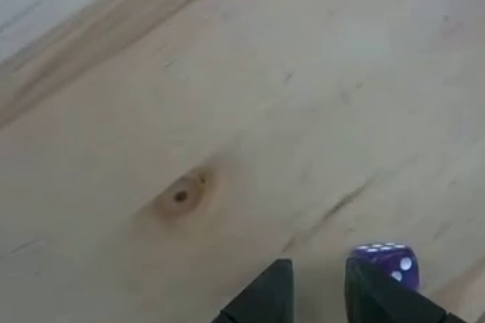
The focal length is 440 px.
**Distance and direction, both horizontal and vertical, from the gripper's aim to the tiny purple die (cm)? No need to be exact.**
Right by 2 cm, up by 0 cm.

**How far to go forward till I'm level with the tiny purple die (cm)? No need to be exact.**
1 cm.

